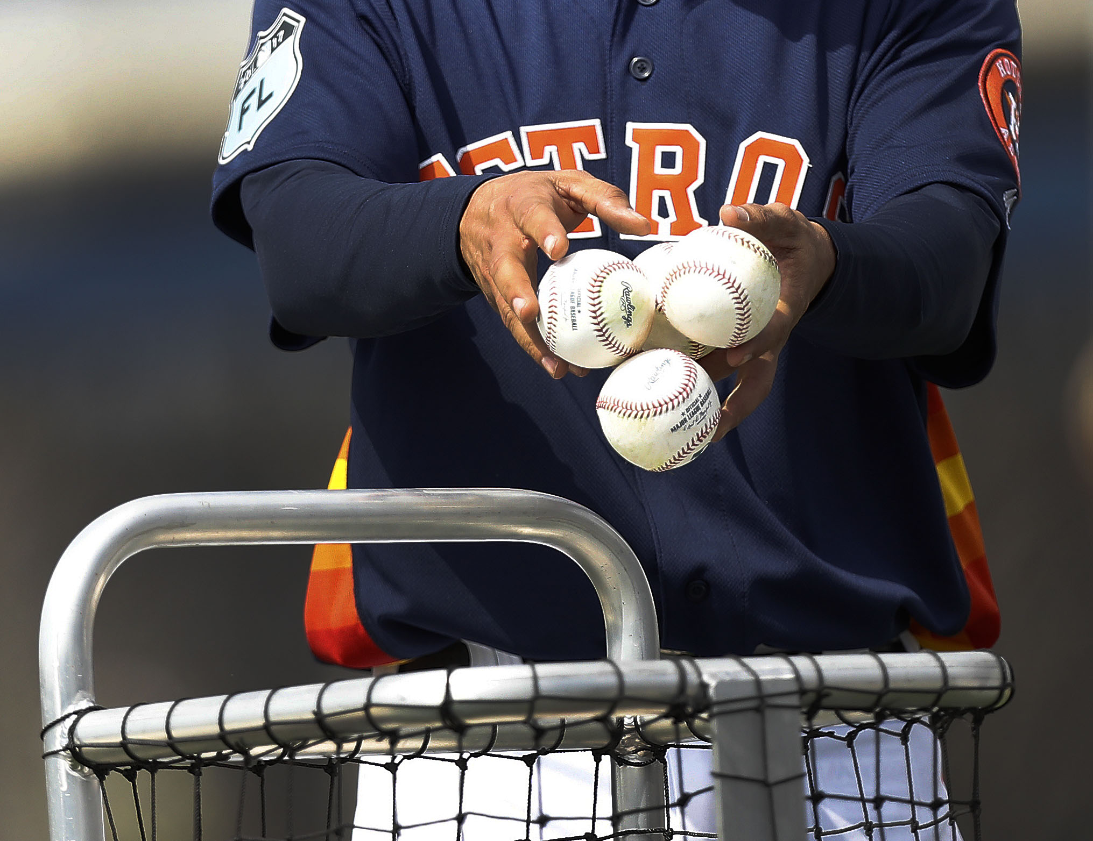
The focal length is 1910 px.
Input: To pick up the baseball @ (658, 410), how wide is it across?
Options: 2.9 in | 1.8 in
Output: 2.9 in
Input: What is the distance between the camera and the baseball @ (658, 410)?
Options: 11.4 in | 45.7 in | 18.2 in | 28.8 in
Output: 45.7 in
